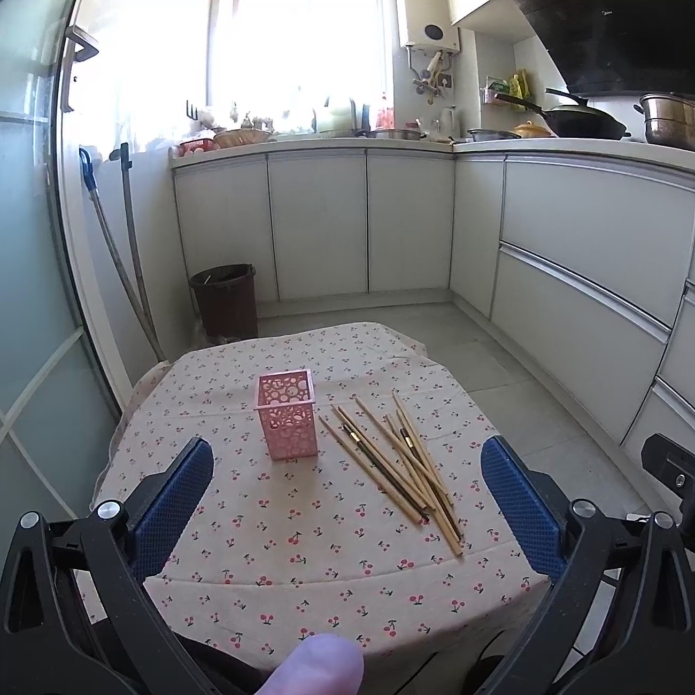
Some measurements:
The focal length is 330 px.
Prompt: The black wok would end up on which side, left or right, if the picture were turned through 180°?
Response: left

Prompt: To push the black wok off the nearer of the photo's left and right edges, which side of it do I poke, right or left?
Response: left

